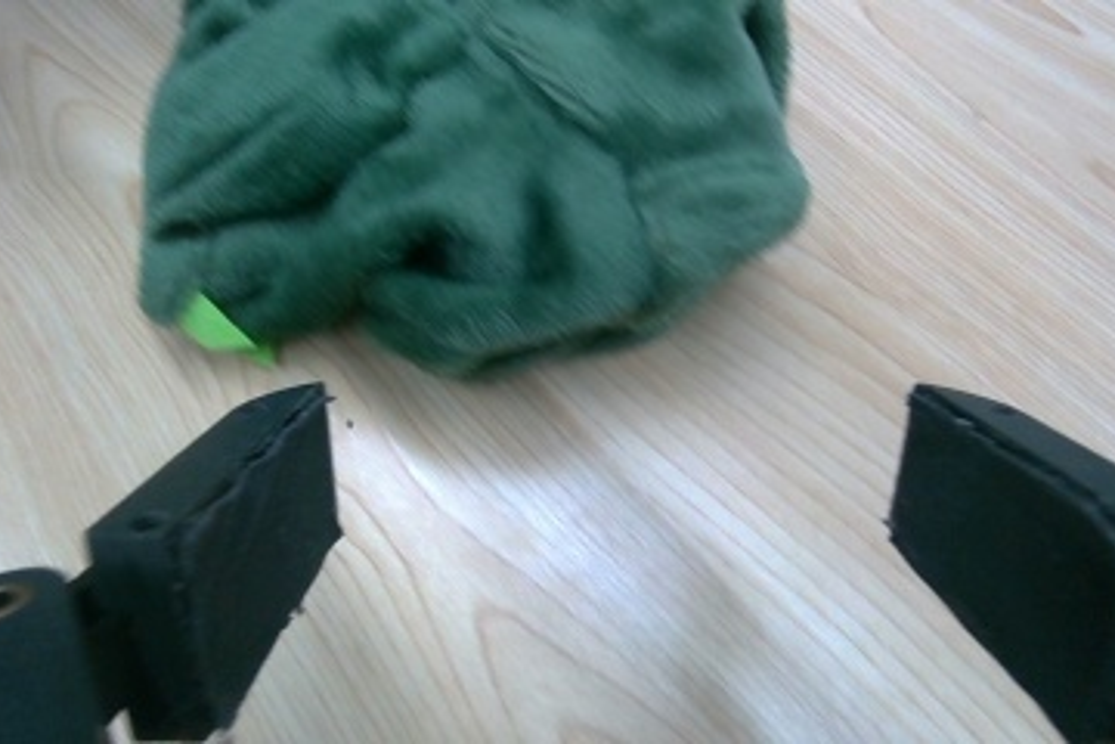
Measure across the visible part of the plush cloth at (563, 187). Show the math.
Actual span ≈ 14.7 cm
Endpoints: (147, 187), (806, 187)
Span in the image = 806 − 147 = 659 px
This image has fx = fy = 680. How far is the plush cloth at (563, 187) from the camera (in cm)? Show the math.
Depth = focal length × actual span ÷ span in the image = 680 × 14.7 ÷ 659 = 15.2 cm
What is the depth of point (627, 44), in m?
0.139
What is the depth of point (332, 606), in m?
0.140
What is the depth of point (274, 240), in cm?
14.5
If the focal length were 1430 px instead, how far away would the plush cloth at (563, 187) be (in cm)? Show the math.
Depth = focal length × actual span ÷ span in the image = 1430 × 14.7 ÷ 659 = 31.9 cm
